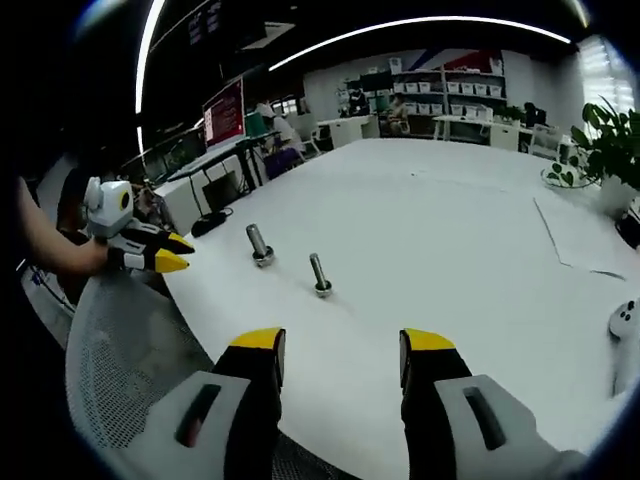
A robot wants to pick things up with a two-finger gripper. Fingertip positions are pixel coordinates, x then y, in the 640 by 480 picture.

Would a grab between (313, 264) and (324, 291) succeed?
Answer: Yes

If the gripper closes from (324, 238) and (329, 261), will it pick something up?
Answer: No

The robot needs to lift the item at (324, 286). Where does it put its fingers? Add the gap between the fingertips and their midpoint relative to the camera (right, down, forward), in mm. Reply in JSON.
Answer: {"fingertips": [[301, 281], [339, 271]], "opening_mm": 46, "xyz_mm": [-14, 43, 239]}

